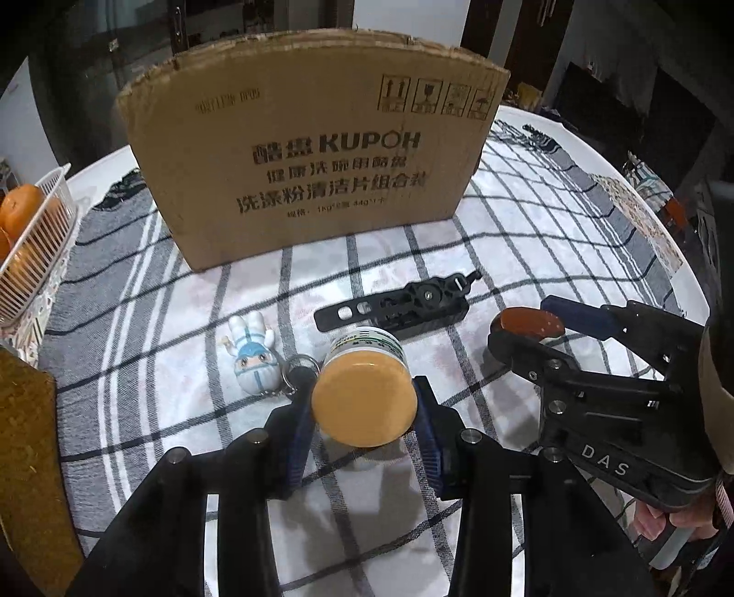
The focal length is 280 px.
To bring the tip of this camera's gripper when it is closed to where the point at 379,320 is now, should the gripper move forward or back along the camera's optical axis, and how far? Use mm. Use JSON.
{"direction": "forward", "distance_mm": 31}

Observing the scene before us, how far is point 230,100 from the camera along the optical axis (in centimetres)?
9.5

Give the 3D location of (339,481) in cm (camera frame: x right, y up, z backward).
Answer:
(-1.3, -9.3, -13.5)

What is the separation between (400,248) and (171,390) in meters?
0.20

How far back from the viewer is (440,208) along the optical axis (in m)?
0.22

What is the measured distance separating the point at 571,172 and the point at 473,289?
412 mm

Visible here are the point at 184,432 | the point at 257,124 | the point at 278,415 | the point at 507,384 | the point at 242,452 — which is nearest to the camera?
the point at 242,452

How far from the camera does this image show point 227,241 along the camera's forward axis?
17.8 cm

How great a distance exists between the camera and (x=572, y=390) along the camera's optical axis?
87 millimetres

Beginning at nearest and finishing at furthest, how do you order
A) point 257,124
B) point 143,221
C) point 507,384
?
point 257,124 → point 507,384 → point 143,221

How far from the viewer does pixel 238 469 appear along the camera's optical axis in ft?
0.20

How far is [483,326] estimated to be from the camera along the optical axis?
19.1 centimetres

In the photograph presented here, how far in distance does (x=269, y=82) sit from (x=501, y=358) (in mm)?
185

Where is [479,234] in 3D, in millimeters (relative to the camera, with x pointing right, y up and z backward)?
(107, 72, -238)

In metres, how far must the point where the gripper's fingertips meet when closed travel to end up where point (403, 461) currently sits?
0.06

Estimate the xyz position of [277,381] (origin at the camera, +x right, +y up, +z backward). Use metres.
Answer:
(-0.047, -0.037, -0.145)

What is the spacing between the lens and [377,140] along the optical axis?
0.15m

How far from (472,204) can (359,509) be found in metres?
0.28

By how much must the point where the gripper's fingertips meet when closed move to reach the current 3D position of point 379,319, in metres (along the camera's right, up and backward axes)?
(0.009, 0.031, -0.031)

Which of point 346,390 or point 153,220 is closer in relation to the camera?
point 346,390

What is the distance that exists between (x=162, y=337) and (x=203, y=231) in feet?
0.27

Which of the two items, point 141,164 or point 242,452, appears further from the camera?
point 141,164

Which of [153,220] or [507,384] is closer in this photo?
[507,384]

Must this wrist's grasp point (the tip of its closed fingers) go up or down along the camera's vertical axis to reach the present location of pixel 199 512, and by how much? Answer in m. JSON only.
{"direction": "down", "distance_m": 0.021}

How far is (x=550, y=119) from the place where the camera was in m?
1.80

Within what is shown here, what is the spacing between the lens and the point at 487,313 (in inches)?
7.74

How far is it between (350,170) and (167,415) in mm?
195
